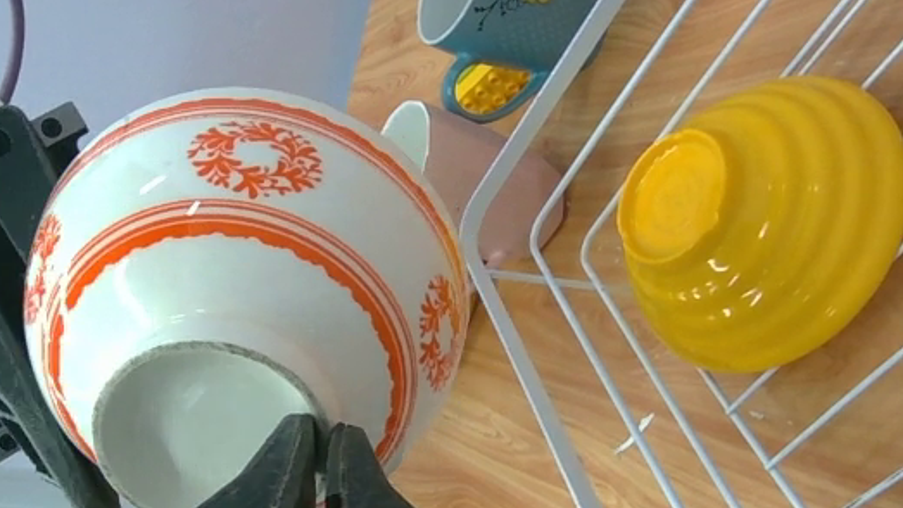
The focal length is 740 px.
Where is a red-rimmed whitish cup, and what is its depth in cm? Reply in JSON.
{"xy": [246, 284], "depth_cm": 14.2}
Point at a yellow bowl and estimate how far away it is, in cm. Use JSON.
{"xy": [765, 203], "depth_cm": 26.9}
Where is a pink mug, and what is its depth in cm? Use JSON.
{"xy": [454, 146], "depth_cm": 42.5}
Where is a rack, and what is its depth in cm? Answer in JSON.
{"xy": [815, 431], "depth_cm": 29.7}
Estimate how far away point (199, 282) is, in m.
0.142
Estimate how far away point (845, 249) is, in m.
0.260
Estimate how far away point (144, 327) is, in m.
0.142
